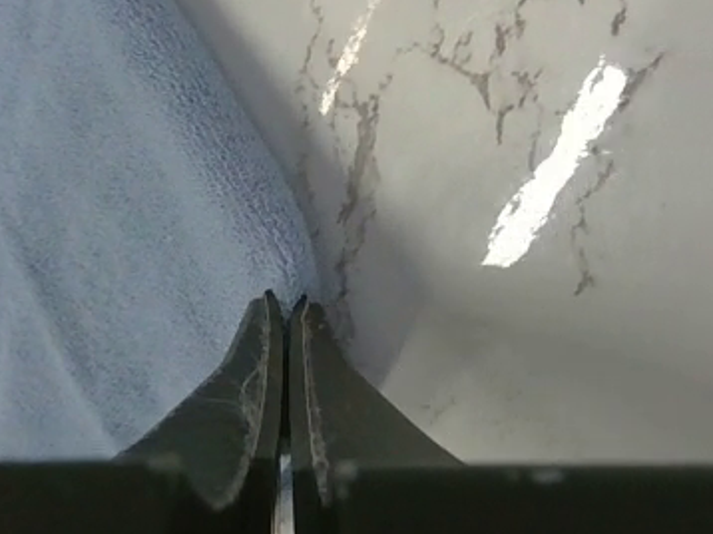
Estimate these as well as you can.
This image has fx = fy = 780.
Find the depth of point (204, 463). Answer in a sentence.
Relative to the camera, point (204, 463) sits at a depth of 7.7 cm.
How far is point (2, 391) from where the picture was taken? Tell me briefly.
In camera coordinates, point (2, 391) has a depth of 26.0 cm.
Is point (311, 214) or is point (622, 4) the farther one from the camera? Answer in a sentence.
Comparing point (311, 214) with point (622, 4), the object at greater depth is point (311, 214).
What's the camera depth reading for point (676, 321)? Answer in a sentence.
Seen from the camera, point (676, 321) lies at a depth of 12.6 cm.
If I'm looking through this camera, how far away is point (92, 431)? Answer in a sentence.
As far as I can tell, point (92, 431) is 22.4 cm from the camera.
Please tell me the depth of point (126, 110) as seen from the camera. Tell me briefly.
Point (126, 110) is at a depth of 19.4 cm.
Length of the straight line joining point (92, 431) and point (622, 4)? Answer in a sentence.
Point (622, 4) lies at a distance from point (92, 431) of about 17.9 cm.
Say how far point (126, 110) is from point (2, 391). Tell me briefly.
The distance of point (126, 110) from point (2, 391) is about 12.2 cm.
